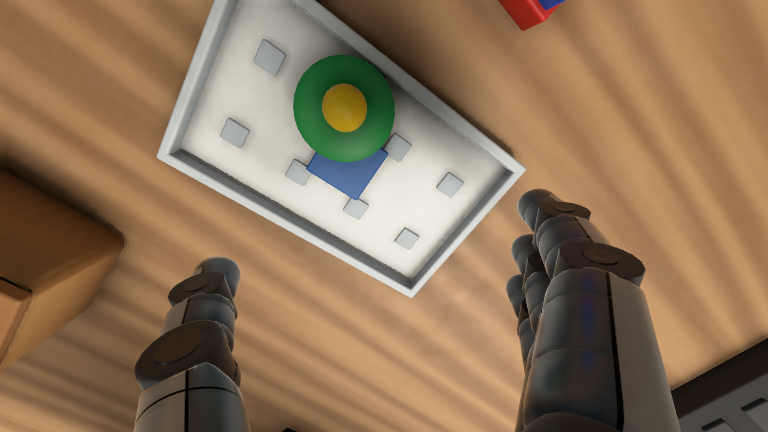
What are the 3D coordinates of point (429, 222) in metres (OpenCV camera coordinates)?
(0.037, 0.005, 0.224)

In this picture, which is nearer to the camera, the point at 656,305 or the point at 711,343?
the point at 656,305

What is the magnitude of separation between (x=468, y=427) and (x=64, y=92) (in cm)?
50.6

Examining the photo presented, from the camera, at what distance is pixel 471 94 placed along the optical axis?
0.194 metres

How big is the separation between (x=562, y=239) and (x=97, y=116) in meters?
0.291

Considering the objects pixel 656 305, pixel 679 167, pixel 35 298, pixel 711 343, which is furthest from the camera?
pixel 711 343

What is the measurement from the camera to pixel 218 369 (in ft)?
0.245

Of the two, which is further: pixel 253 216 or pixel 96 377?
pixel 96 377

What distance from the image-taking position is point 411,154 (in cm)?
20.2

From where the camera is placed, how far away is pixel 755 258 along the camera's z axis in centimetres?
25.6

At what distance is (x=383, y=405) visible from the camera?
12.80 inches

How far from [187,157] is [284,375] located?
9.60 inches

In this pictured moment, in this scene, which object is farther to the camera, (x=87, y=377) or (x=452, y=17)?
(x=87, y=377)

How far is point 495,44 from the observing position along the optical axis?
0.599 ft

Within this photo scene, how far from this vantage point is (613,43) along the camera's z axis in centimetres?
18.4

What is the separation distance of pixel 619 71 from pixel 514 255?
170 mm

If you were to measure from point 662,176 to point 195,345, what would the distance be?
32.2 centimetres

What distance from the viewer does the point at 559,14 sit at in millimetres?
177

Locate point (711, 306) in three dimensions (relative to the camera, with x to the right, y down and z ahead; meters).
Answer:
(0.333, 0.092, 0.277)

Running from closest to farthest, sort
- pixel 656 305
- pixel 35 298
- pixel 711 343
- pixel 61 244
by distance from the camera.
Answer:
1. pixel 35 298
2. pixel 61 244
3. pixel 656 305
4. pixel 711 343

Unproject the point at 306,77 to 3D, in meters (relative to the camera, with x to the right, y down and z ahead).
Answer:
(-0.047, -0.083, 0.164)

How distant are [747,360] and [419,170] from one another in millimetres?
425

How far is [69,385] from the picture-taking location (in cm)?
29.9
